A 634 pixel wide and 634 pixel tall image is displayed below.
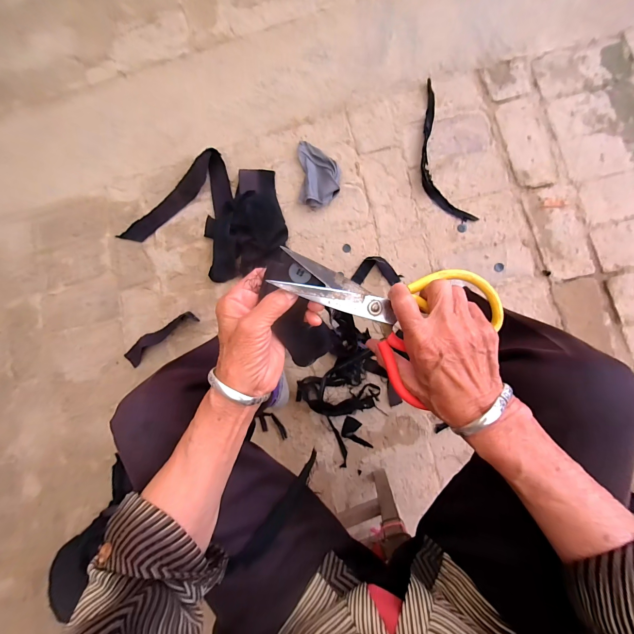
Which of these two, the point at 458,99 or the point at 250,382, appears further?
the point at 458,99

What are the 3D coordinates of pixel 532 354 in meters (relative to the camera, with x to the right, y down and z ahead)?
(0.217, 0.037, 0.296)

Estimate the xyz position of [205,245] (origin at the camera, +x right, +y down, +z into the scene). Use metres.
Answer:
(-0.302, -0.193, 0.799)

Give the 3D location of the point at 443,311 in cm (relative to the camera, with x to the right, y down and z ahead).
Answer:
(11.0, -0.5, 25.6)

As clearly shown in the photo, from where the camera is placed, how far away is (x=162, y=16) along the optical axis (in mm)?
894

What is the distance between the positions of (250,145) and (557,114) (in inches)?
31.41

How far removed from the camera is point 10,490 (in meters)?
0.818

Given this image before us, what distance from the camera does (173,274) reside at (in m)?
0.817

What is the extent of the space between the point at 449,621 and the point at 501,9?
1282 millimetres

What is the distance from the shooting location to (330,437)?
2.410 ft

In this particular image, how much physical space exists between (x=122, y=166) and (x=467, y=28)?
3.405ft

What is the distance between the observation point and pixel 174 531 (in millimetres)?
257

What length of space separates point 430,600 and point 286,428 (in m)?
0.491

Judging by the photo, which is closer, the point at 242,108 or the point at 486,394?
the point at 486,394

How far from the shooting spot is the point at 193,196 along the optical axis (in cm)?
82.6

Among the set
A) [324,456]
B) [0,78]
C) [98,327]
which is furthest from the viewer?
[0,78]

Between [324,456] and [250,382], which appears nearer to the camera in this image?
[250,382]

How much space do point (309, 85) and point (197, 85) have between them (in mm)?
336

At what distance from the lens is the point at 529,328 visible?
1.152 ft

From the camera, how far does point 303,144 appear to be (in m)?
0.791

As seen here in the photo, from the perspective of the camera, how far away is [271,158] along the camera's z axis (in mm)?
817

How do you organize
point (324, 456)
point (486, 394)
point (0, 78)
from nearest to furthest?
point (486, 394) → point (324, 456) → point (0, 78)

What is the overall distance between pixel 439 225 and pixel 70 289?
3.473 ft
